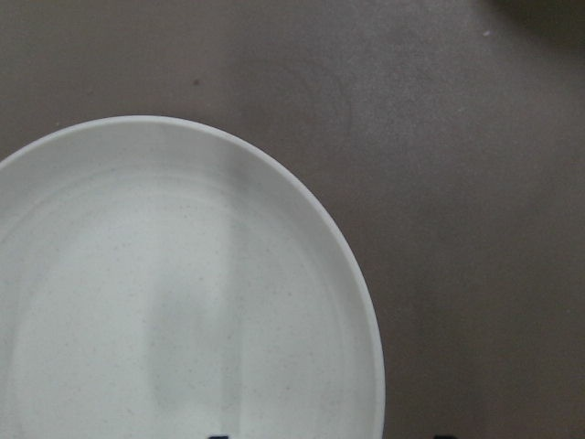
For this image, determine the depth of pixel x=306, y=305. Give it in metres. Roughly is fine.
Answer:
That's 0.18 m.
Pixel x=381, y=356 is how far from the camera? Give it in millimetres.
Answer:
164 mm, roughly.
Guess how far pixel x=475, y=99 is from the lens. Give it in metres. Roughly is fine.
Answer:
Pixel x=475, y=99 sits about 0.18 m away.
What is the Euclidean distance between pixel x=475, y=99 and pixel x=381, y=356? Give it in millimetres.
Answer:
Roughly 115 mm.
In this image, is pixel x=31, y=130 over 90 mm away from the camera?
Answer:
Yes.
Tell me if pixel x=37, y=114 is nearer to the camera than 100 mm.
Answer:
No.
